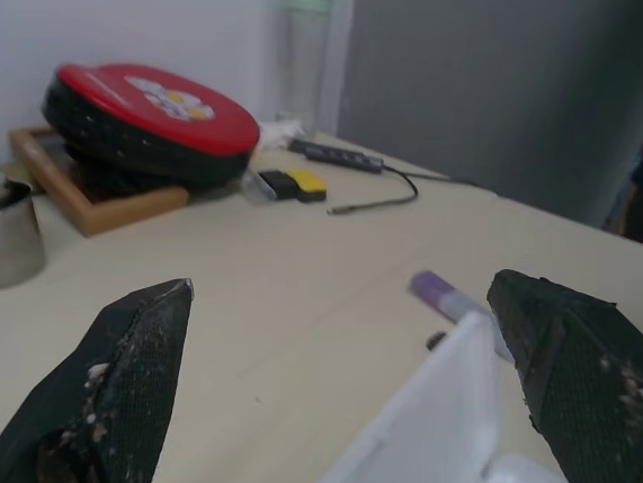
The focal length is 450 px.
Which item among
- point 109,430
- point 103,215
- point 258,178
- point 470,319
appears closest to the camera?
point 109,430

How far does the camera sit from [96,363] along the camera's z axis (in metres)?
0.064

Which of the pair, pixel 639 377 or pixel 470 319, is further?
pixel 470 319

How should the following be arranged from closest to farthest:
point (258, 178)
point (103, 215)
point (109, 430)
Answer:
point (109, 430) → point (103, 215) → point (258, 178)

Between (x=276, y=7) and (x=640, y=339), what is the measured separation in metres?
0.749

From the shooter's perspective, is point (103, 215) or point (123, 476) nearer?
point (123, 476)

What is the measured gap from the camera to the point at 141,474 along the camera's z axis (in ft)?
0.228

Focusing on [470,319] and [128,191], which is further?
[128,191]

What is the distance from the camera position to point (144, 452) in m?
0.071

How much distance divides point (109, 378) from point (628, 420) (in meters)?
0.074

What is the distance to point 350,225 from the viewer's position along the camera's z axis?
518 mm

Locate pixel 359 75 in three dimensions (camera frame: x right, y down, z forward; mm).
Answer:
(76, -332, 901)

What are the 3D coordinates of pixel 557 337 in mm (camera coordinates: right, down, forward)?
(42, 17, 79)

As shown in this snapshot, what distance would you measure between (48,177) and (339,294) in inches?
12.90

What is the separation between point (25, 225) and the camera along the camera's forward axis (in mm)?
355

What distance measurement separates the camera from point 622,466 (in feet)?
0.211

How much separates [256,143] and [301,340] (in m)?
0.287

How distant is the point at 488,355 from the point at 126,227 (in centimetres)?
37.6

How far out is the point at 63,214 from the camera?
0.467m

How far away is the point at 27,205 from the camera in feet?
1.165

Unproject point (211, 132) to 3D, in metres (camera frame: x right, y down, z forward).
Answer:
(-0.122, -0.121, 0.489)

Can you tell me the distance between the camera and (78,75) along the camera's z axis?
416 mm

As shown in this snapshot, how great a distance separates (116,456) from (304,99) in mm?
740
